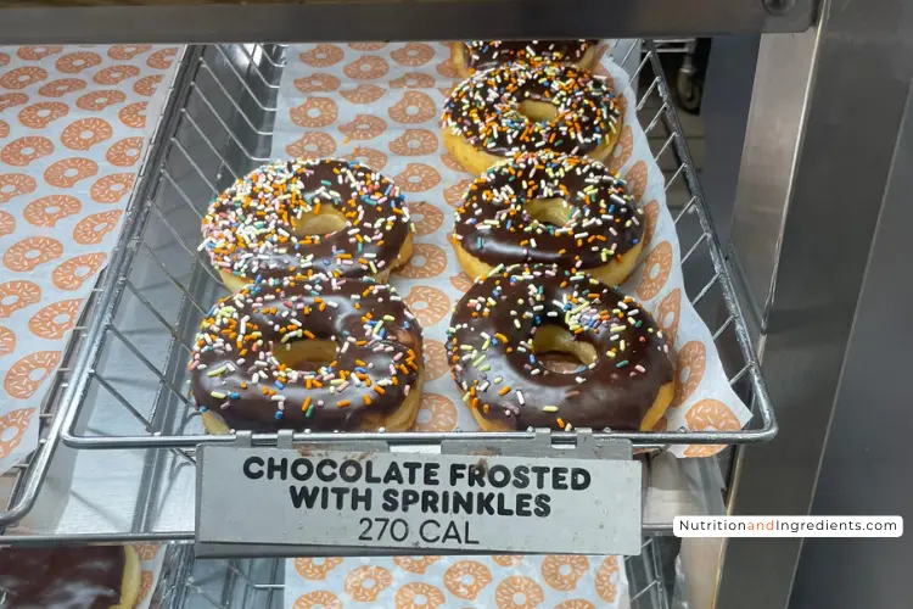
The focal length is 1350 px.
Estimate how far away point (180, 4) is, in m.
0.395
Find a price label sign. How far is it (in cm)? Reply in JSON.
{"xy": [416, 501], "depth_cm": 44.3}
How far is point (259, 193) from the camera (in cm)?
65.1
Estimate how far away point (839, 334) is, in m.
0.450
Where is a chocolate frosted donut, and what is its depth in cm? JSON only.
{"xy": [309, 358], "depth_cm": 59.7}
